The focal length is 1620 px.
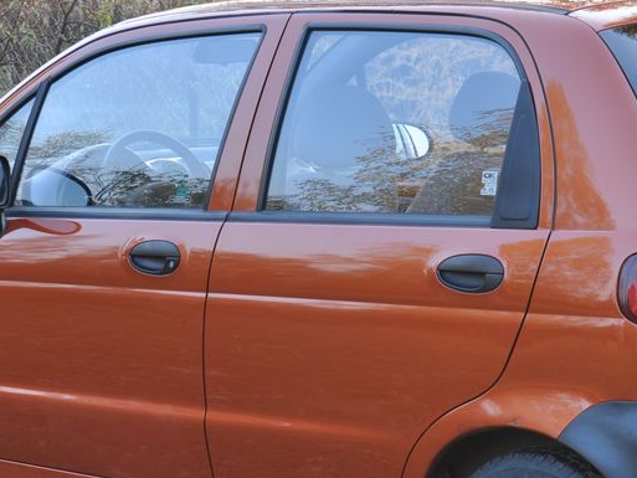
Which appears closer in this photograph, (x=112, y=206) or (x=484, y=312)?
(x=484, y=312)

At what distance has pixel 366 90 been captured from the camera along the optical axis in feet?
14.6

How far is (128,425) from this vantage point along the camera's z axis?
485cm

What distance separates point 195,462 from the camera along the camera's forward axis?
473 cm

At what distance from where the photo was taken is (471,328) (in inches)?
159

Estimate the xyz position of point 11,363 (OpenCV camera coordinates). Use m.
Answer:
(-0.95, 0.39, 5.15)

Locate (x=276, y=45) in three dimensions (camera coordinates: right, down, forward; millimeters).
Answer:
(-119, -556, 4692)

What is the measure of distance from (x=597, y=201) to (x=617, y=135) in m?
0.17

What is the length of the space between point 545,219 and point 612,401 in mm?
486

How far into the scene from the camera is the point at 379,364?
13.9ft

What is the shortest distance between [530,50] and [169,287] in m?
1.28

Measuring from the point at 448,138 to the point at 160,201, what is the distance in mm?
1026

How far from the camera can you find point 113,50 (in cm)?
517

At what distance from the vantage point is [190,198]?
15.6ft

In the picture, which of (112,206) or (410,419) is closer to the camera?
(410,419)

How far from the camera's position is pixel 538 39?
4.12 m

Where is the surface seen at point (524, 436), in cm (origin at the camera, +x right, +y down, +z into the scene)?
(52, 50, 407)

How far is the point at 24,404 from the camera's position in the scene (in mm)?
5138

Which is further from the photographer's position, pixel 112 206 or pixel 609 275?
pixel 112 206

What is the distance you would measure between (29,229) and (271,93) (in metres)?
0.97

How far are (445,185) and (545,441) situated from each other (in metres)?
0.71
